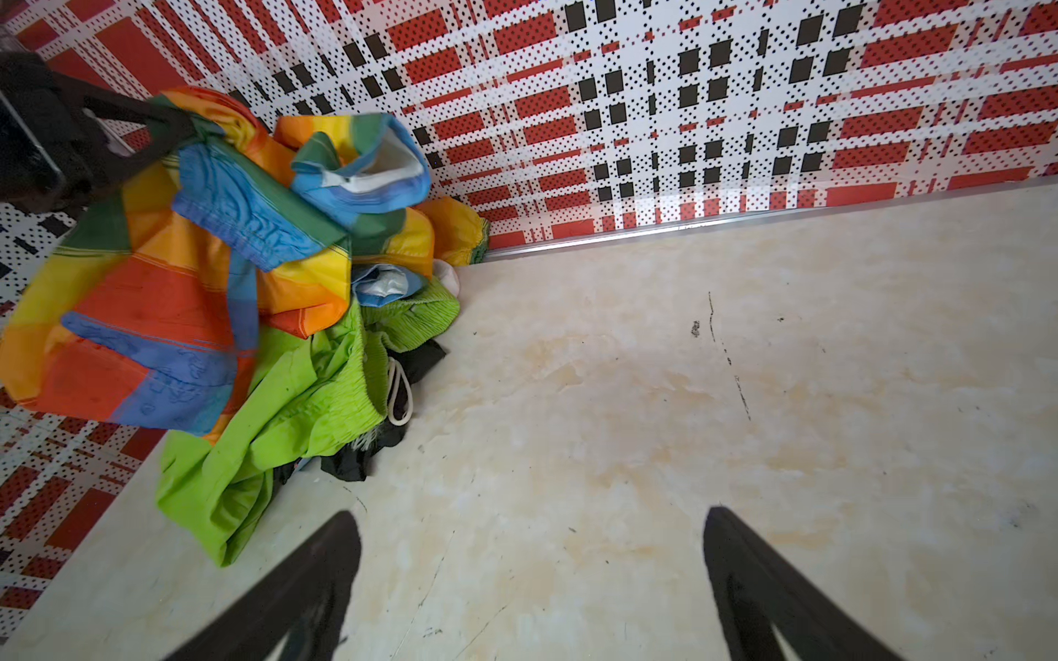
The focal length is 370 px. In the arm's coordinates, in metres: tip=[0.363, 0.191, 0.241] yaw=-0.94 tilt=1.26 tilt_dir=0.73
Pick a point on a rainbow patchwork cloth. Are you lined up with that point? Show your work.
Rainbow patchwork cloth: pixel (211, 253)
Spot straight below the gripper: (628, 645)
Error right in the picture ≈ -0.286 m
Error up in the picture ≈ 0.232 m
Picture right, in the arm's axes = (cos(yaw), sin(yaw)) = (cos(-0.94), sin(-0.94)) = (0.590, -0.808)
Picture up, in the arm's axes = (-sin(yaw), cos(yaw)) = (0.808, 0.590)
Move = error right · picture right + error up · picture up = -0.286 · (0.590, -0.808) + 0.232 · (0.808, 0.590) = (0.019, 0.368) m
Goal = tip + move = (0.363, 0.191) + (0.019, 0.368) = (0.382, 0.559) m
Length of the move = √(0.019² + 0.368²) = 0.368 m
Lined up (within 0.02 m)? 0.368 ≥ 0.02, so no
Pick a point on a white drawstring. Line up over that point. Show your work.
White drawstring: pixel (398, 375)
Spot straight below the gripper: (628, 645)
Error right in the picture ≈ -0.212 m
Error up in the picture ≈ 0.227 m
Picture right, in the arm's axes = (cos(yaw), sin(yaw)) = (cos(-0.94), sin(-0.94)) = (0.590, -0.808)
Picture up, in the arm's axes = (-sin(yaw), cos(yaw)) = (0.808, 0.590)
Move = error right · picture right + error up · picture up = -0.212 · (0.590, -0.808) + 0.227 · (0.808, 0.590) = (0.058, 0.305) m
Goal = tip + move = (0.363, 0.191) + (0.058, 0.305) = (0.421, 0.496) m
Length of the move = √(0.058² + 0.305²) = 0.310 m
Lined up before the move (within 0.02 m)? 0.310 ≥ 0.02, so no
